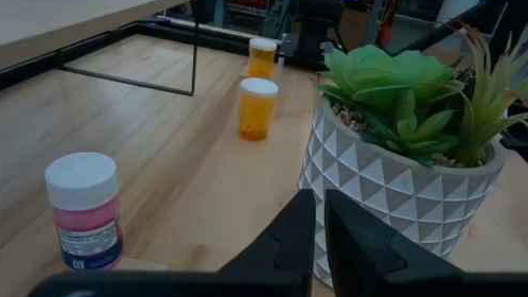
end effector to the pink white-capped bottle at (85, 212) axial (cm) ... 8
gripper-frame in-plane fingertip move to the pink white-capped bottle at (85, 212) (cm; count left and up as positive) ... [+13, -5]
